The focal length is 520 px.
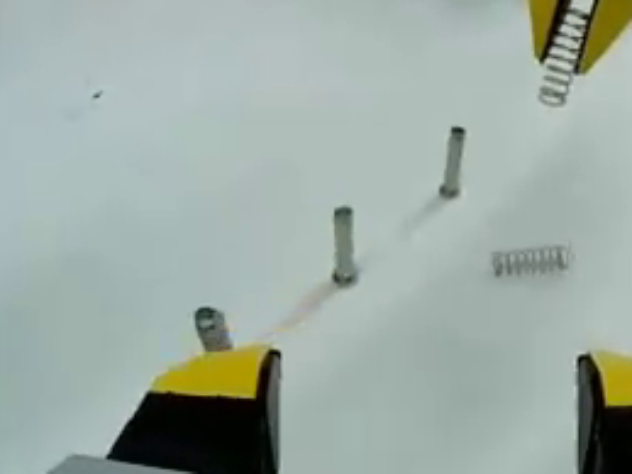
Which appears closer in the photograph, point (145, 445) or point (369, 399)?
point (145, 445)

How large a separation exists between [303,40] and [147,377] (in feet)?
1.470

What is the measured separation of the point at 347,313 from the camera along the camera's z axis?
31.1cm

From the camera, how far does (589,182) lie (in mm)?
382

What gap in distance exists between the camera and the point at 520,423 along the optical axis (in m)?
0.248

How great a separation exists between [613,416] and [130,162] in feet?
1.362

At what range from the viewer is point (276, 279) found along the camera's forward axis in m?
0.333

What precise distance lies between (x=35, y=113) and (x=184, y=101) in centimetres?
17.3

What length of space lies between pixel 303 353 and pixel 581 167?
28.4 centimetres

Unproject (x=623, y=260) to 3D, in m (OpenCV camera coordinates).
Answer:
(0.214, 0.025, 0.320)

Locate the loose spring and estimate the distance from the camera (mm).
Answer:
[530, 260], 328 mm

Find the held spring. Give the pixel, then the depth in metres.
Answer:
[564,54], 0.218 metres

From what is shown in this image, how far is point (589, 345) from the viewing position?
10.89 inches

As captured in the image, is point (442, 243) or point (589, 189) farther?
point (589, 189)

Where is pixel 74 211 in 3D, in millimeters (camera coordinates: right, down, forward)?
(-193, -10, 381)

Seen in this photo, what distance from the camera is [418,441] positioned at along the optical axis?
0.818 feet

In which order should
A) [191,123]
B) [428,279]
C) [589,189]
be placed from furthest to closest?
[191,123] → [589,189] → [428,279]

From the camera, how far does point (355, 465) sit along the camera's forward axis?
0.243 meters

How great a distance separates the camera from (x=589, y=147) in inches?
16.35
